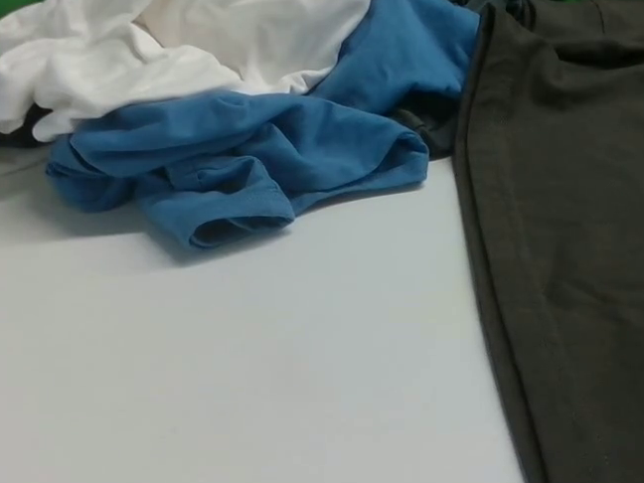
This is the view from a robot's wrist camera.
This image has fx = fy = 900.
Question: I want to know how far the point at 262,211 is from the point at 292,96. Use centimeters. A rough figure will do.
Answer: approximately 7 cm

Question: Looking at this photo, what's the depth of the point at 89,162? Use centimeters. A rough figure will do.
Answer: approximately 47 cm

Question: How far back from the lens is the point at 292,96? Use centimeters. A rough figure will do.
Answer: approximately 48 cm

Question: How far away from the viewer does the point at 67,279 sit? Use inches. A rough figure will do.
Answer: approximately 17 in

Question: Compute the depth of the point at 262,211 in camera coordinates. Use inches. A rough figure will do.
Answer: approximately 17 in

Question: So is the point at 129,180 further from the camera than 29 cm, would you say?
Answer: yep

